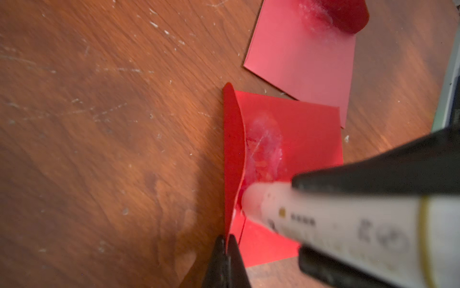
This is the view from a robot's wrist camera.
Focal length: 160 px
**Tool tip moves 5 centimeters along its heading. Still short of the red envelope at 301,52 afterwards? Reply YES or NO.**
YES.

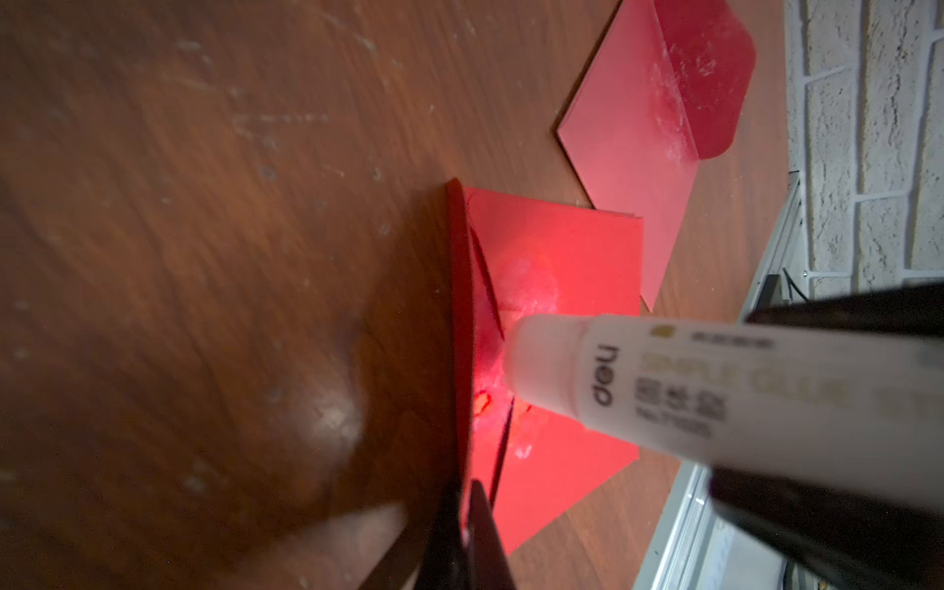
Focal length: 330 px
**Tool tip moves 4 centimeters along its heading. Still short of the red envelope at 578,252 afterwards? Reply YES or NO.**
YES.

